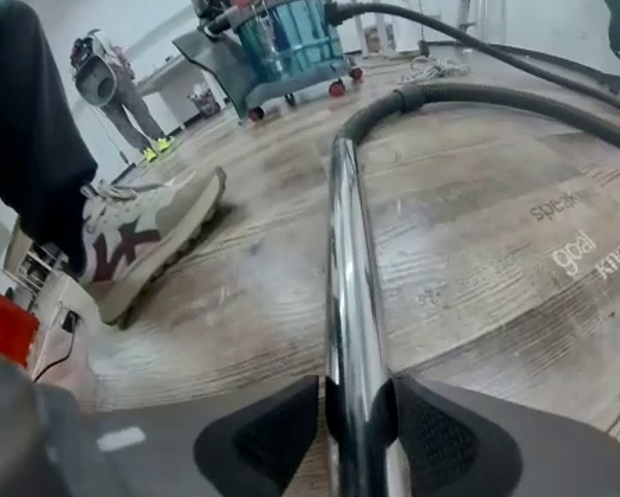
- pixel of the wooden floor: (540,333)
- depth of the spot at (344,344): 10.1 centimetres
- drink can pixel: Can't see any drink can
- range the spot at (348,133) to the spot at (328,149): 4.9 centimetres
